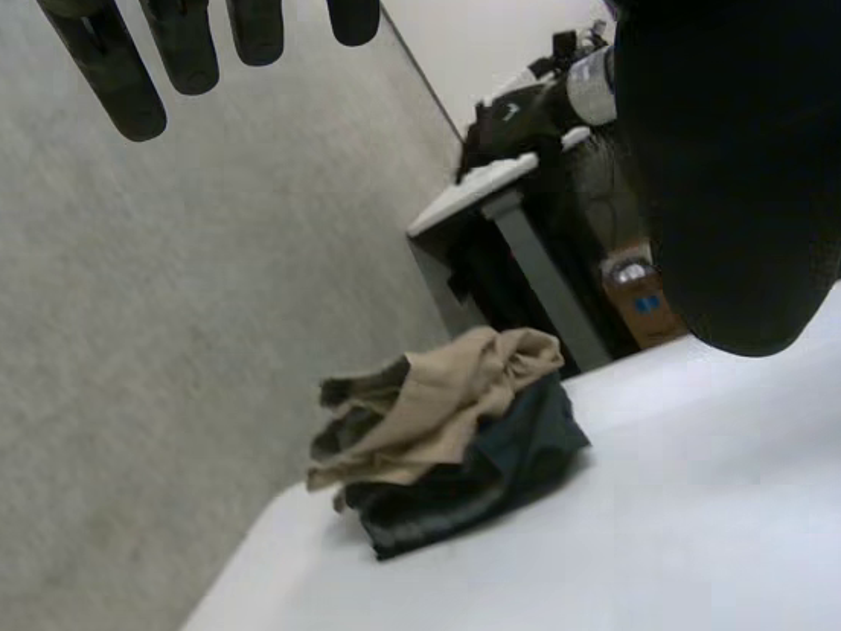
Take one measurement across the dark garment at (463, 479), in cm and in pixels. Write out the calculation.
True size ≈ 22.5 cm
Edges: (368, 533), (573, 419)
Size in pixels = √((573 − 368)² + (533 − 419)²) = 235 px
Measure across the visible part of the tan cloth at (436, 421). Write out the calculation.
True size ≈ 10.6 cm
Edges: (407, 354), (454, 462)
Size in pixels = √((454 − 407)² + (462 − 354)²) = 118 px
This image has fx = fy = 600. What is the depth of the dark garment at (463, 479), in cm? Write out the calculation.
Depth = focal length × true size / size in pixels = 600 × 22.5 / 235 = 57.4 cm
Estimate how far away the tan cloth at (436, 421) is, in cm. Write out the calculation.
Depth = focal length × true size / size in pixels = 600 × 10.6 / 118 = 53.9 cm
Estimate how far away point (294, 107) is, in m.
1.57
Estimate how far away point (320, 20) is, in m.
1.99
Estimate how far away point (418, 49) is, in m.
2.61
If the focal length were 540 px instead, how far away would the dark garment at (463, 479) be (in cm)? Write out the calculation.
Depth = focal length × true size / size in pixels = 540 × 22.5 / 235 = 51.7 cm
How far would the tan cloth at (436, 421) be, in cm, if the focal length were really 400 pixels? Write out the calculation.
Depth = focal length × true size / size in pixels = 400 × 10.6 / 118 = 35.9 cm
